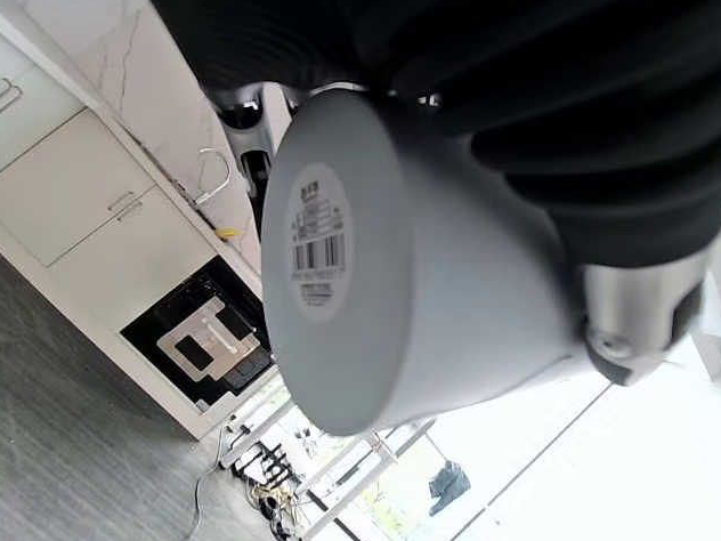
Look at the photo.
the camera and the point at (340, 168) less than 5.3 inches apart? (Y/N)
Y
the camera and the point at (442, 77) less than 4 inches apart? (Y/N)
Y
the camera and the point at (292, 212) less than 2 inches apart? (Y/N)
N
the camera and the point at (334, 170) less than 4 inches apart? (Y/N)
Y
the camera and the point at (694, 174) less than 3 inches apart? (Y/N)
Y
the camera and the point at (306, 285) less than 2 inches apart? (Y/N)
N
